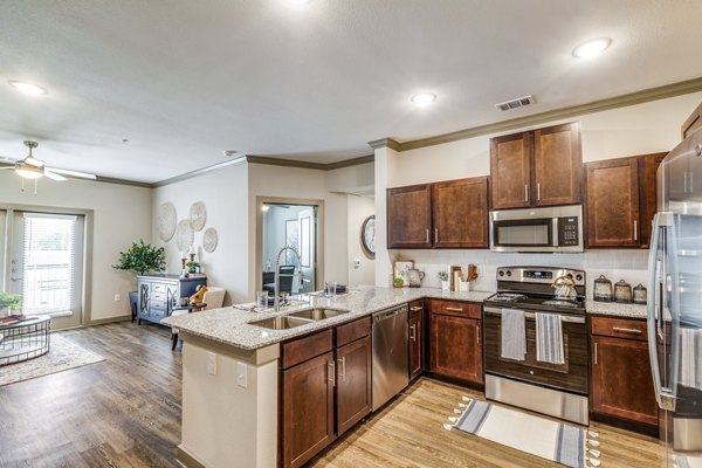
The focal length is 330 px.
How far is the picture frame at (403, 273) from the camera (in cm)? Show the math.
Opposite edges: (403, 259), (403, 286)
Actual size: about 35.0 cm
Apparent size = 286 - 259 = 27 px
Distance = focal length * actual size / apparent size = 330 * 35.0 / 27 = 427.8 cm
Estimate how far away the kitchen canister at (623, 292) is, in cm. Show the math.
Opposite edges: (623, 279), (623, 303)
Actual size: about 21.5 cm
Apparent size = 303 - 279 = 24 px
Distance = focal length * actual size / apparent size = 330 * 21.5 / 24 = 295.6 cm
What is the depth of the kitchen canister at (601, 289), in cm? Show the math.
Opposite edges: (602, 274), (602, 301)
Actual size: about 25.2 cm
Apparent size = 301 - 274 = 27 px
Distance = focal length * actual size / apparent size = 330 * 25.2 / 27 = 308.0 cm
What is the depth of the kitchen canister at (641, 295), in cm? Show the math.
Opposite edges: (640, 283), (640, 304)
Actual size: about 18.4 cm
Apparent size = 304 - 283 = 21 px
Distance = focal length * actual size / apparent size = 330 * 18.4 / 21 = 289.1 cm
